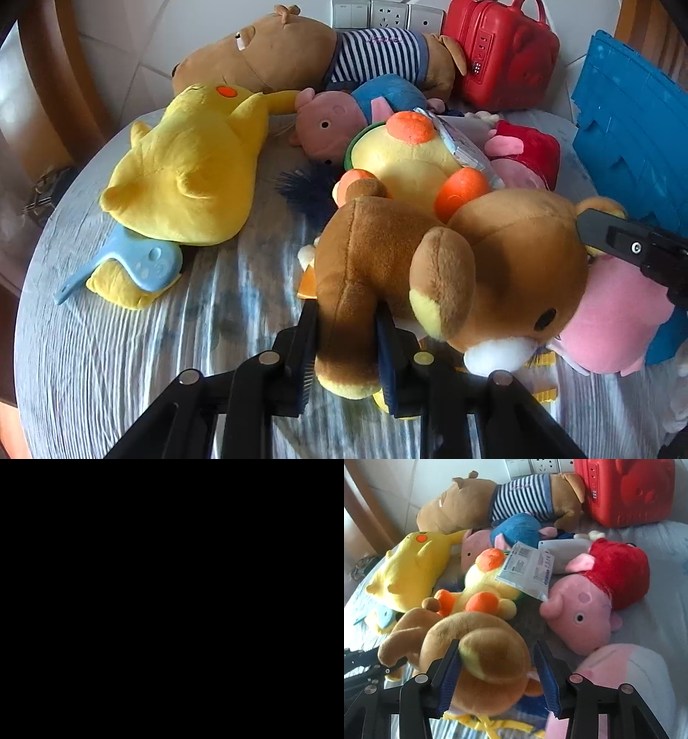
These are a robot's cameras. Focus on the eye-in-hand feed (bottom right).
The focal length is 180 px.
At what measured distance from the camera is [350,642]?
14.28 inches

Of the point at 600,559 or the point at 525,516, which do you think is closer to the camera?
the point at 600,559

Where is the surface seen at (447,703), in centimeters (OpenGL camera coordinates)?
(-3.0, -4.8, -6.8)

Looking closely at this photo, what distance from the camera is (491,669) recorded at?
10.1 cm

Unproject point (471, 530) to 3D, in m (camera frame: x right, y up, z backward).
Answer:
(-0.099, 0.156, -0.384)

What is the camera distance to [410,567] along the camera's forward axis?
12.12 inches

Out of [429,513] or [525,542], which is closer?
[525,542]

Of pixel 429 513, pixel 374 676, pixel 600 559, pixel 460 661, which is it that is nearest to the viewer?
pixel 460 661

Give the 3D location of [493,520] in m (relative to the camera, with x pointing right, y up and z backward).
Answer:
(-0.054, 0.196, -0.421)

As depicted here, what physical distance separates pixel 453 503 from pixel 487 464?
9.35 inches

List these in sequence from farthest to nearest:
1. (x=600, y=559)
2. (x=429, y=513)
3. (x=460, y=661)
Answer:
(x=429, y=513), (x=600, y=559), (x=460, y=661)

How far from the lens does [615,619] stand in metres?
0.254

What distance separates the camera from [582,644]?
22.0cm

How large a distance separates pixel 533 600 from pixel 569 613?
0.103 m

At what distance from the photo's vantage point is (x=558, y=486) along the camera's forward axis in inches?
13.26

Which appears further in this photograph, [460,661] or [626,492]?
[626,492]

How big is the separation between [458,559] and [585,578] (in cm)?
30.0

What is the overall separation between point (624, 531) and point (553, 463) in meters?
0.297

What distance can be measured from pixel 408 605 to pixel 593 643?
1.083 ft

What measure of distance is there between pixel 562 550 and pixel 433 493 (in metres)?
0.595

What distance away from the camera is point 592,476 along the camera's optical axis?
0.297 metres

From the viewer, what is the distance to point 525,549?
27.5 centimetres

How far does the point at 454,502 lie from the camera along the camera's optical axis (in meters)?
0.384
